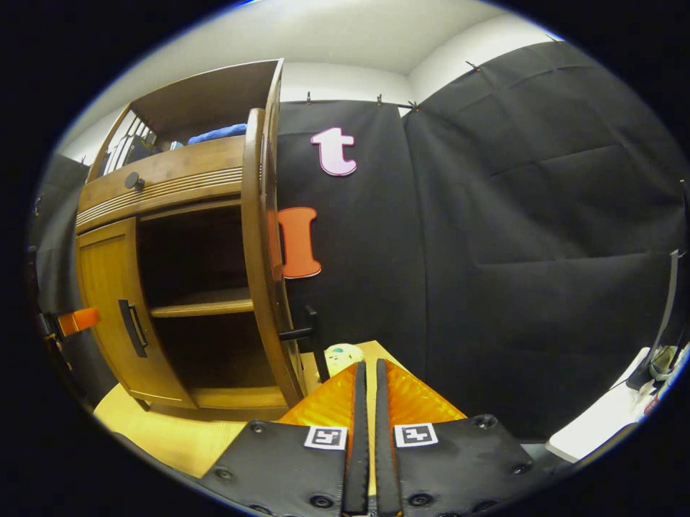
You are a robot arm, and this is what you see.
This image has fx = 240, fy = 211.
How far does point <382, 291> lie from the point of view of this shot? The camera is 43.5 inches from point <382, 291>.
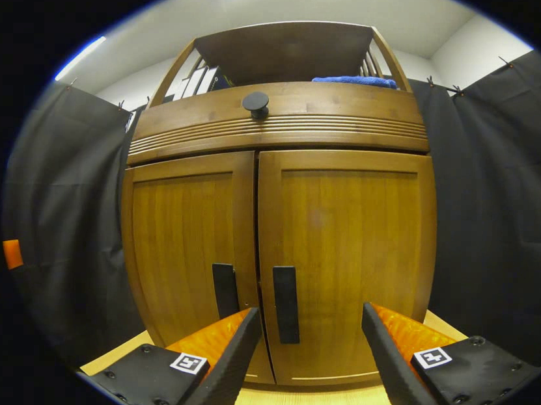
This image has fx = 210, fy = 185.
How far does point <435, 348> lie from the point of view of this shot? The camera is 2.0 inches from point <435, 348>.
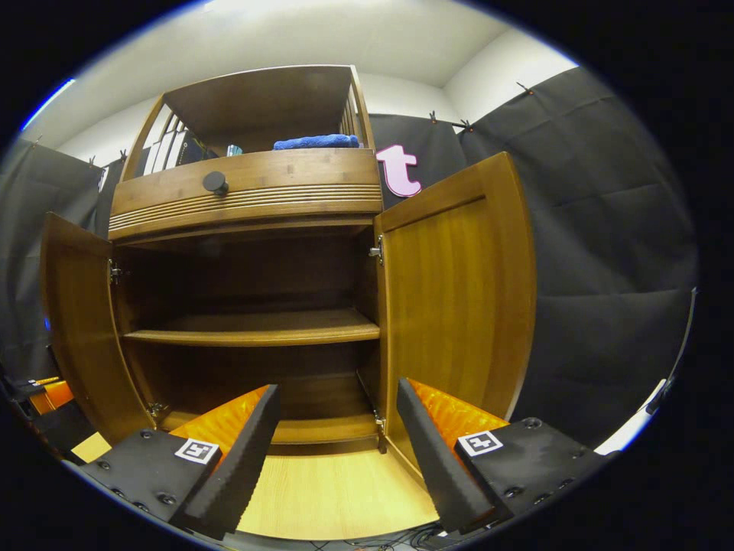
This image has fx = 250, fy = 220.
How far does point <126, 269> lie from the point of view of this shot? The camera is 14.2 inches from point <126, 269>.
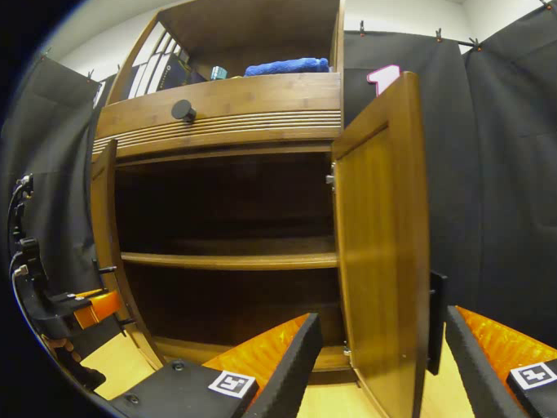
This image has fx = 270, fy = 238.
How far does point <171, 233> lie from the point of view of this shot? The camera is 36.1 inches from point <171, 233>.
